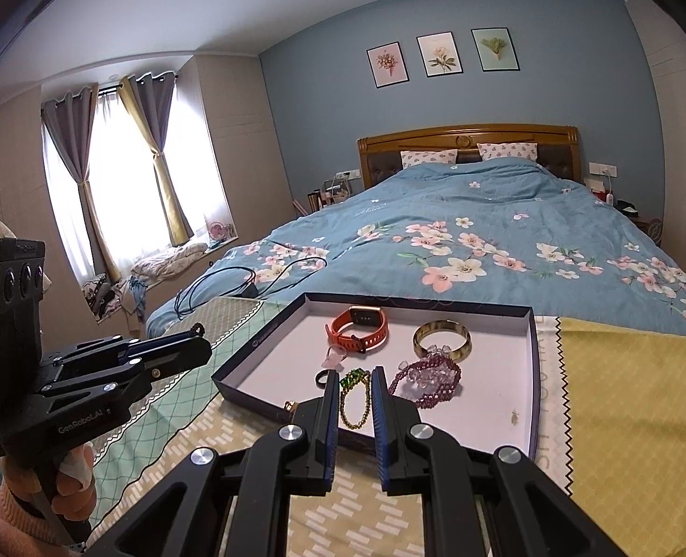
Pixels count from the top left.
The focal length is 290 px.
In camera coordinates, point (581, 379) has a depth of 18 cm.
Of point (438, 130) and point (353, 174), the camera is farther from point (353, 174).
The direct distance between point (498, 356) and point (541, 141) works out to 207 cm.
